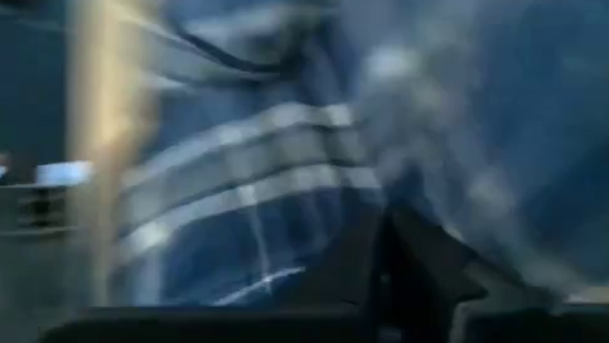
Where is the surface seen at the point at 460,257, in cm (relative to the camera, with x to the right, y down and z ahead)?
(2.8, 1.5, 7.2)

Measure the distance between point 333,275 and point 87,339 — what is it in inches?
1.51

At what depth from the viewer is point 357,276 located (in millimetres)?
67

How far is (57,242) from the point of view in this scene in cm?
39.5

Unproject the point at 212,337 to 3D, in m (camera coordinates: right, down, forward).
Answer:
(-0.008, 0.014, 0.036)

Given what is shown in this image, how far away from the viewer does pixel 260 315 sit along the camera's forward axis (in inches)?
1.44

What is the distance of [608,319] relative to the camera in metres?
0.034

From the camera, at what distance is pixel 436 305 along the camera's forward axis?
0.065 meters

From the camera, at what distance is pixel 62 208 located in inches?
15.66

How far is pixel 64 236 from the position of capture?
1.299 ft

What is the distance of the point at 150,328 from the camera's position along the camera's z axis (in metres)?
0.037

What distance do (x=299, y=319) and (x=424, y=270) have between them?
1.64 inches

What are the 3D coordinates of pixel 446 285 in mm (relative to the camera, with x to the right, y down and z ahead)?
(22, 18, 63)

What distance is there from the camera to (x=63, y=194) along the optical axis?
40.4 cm
